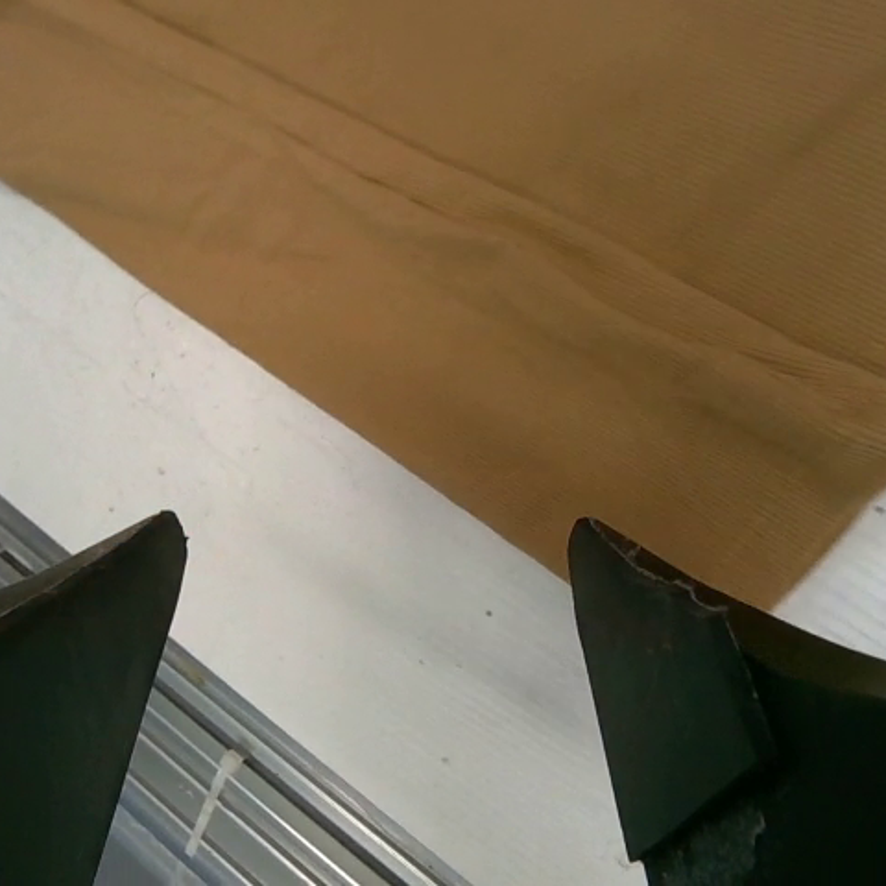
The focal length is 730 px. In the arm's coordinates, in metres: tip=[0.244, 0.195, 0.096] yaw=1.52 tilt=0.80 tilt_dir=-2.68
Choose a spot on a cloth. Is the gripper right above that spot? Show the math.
Cloth: pixel (639, 266)
Going straight down, the gripper lands at: (500, 460)
Gap right in the image ≈ 0.036 m
Gap up in the image ≈ 0.056 m
Image right, in the arm's axes = (cos(yaw), sin(yaw)) = (cos(1.52), sin(1.52)) = (0.051, 0.999)
Image up, in the arm's axes = (-sin(yaw), cos(yaw)) = (-0.999, 0.051)
Move = gap right * image right + gap up * image up = 0.036 * (0.051, 0.999) + 0.056 * (-0.999, 0.051) = (-0.054, 0.039) m
Target = tip + move = (0.244, 0.195) + (-0.054, 0.039) = (0.190, 0.234) m
Length of the move = sqrt((-0.054)^2 + 0.039^2) = 0.067 m
Lined up (within 0.02 m)? 0.067 >= 0.02, so no
